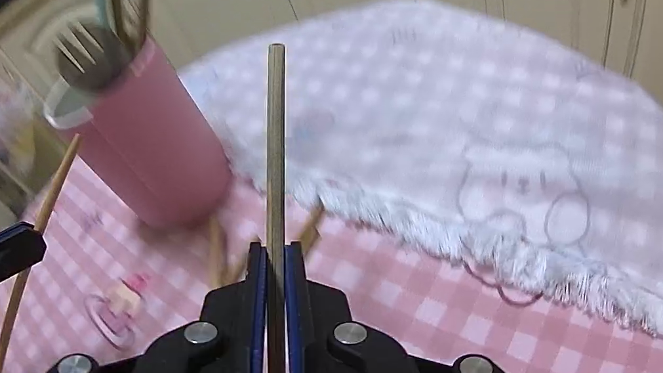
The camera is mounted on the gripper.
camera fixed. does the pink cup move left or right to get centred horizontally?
right
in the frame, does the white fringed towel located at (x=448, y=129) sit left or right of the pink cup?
right
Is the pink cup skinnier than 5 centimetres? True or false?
false
